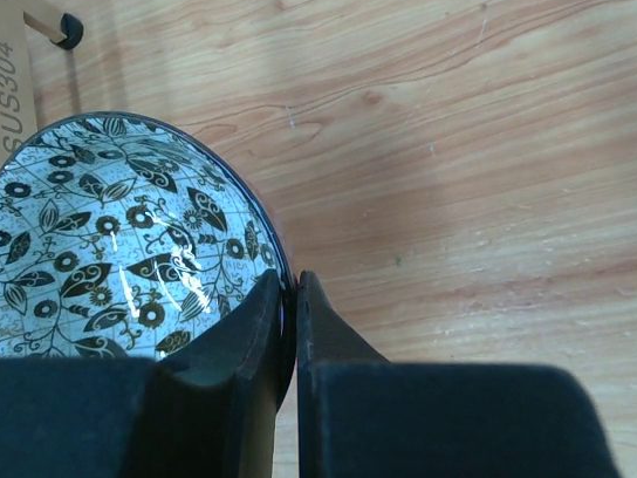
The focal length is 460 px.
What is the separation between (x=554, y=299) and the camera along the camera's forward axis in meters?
0.21

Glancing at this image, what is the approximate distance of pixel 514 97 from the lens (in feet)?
0.75

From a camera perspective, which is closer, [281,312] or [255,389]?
[255,389]

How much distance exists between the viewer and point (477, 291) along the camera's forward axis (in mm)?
224

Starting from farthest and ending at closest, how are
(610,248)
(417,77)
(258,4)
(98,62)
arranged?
1. (98,62)
2. (258,4)
3. (417,77)
4. (610,248)

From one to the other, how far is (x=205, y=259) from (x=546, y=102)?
18.0 centimetres

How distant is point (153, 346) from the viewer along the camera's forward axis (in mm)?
176

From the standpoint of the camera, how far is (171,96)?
10.96 inches

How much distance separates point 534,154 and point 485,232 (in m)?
0.04

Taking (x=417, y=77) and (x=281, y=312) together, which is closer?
(x=281, y=312)

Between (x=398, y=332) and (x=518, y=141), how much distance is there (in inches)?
4.42

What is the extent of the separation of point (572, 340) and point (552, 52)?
0.14m

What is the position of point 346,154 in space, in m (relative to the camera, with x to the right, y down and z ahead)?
(0.015, -0.046, 0.247)

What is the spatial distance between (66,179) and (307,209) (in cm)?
12.4

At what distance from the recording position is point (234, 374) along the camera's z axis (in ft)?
0.23

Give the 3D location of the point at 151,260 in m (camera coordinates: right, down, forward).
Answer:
(-0.066, 0.008, 0.178)

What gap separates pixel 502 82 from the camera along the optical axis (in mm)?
229

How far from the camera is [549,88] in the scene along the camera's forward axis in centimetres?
22.3

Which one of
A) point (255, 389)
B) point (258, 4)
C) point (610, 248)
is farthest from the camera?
point (258, 4)

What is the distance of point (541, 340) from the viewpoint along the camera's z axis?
21.5cm

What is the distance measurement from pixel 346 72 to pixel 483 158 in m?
0.09

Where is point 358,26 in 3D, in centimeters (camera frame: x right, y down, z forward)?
(2.3, -12.0, 25.1)
